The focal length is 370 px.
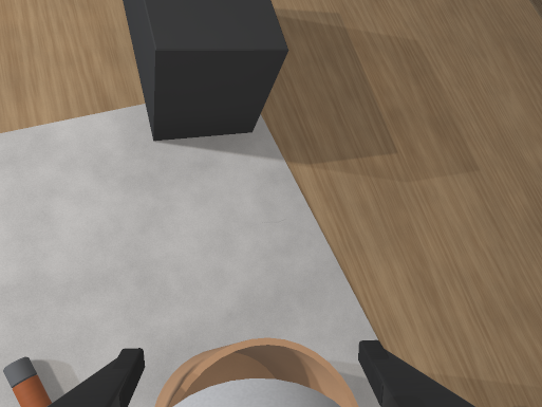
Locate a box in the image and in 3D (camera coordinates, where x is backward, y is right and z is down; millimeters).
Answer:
[203, 48], at (-226, -40, -91)

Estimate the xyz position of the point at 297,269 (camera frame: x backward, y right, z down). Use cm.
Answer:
(-29.3, 2.1, 5.2)

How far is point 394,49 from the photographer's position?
1.433 feet

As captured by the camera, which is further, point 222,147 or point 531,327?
point 531,327

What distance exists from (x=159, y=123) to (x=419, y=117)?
27.4 cm

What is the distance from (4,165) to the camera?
259 millimetres

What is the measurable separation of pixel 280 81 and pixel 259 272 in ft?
0.62

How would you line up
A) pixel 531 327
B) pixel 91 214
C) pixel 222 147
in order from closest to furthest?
pixel 91 214 < pixel 222 147 < pixel 531 327

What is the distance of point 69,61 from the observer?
30.8cm

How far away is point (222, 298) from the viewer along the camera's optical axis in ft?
0.88

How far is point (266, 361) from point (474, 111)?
0.37 m

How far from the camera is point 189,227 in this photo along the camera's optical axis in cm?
28.1

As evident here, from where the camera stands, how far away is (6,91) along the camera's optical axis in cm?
28.3

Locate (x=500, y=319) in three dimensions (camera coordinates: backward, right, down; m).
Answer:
(-0.334, 0.207, 0.105)

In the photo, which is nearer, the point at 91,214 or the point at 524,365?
the point at 91,214

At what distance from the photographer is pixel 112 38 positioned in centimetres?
32.9

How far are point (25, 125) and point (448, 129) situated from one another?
0.40 m

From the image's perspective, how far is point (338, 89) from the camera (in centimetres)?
38.6
